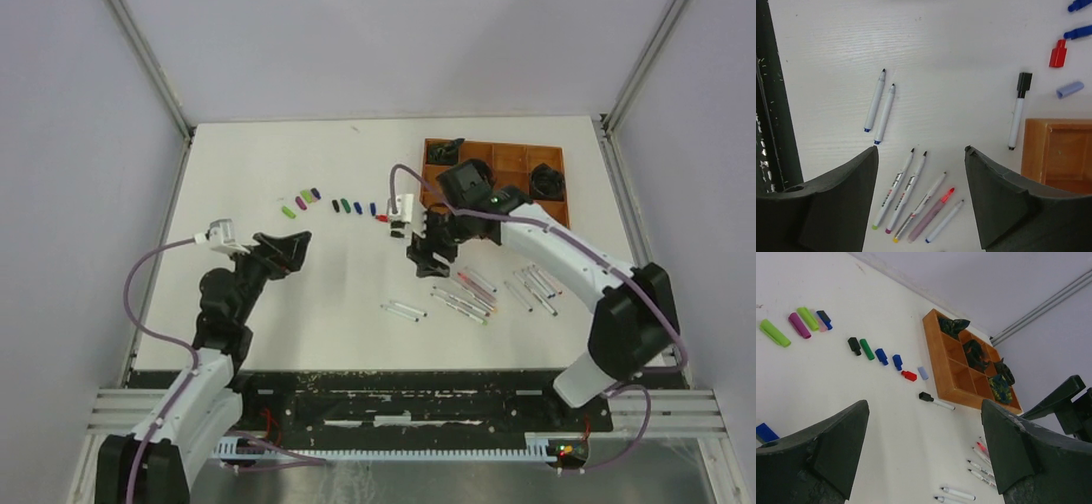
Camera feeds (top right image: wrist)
* **the pale blue cap located at (1070, 89) distance from viewpoint:** 26 centimeters
* **the red cap located at (1057, 53) tip-to-tip length:** 4 centimeters
